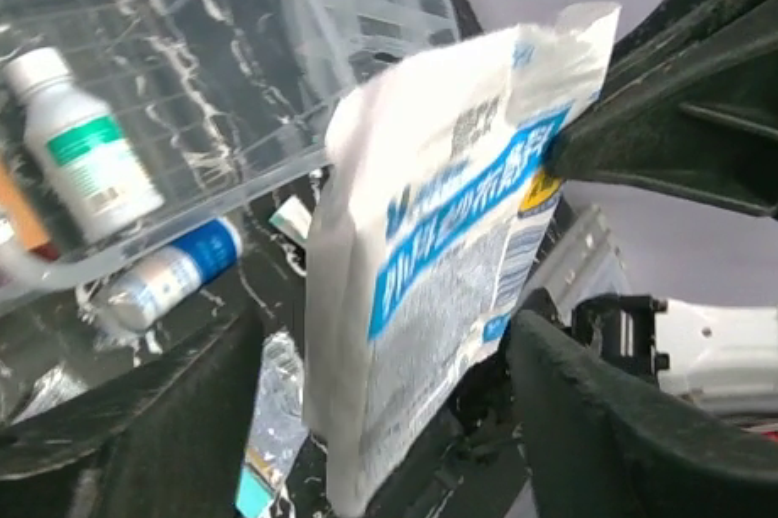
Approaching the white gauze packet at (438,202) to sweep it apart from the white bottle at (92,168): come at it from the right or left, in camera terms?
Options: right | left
left
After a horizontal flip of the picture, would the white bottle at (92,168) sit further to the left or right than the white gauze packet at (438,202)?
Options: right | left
right
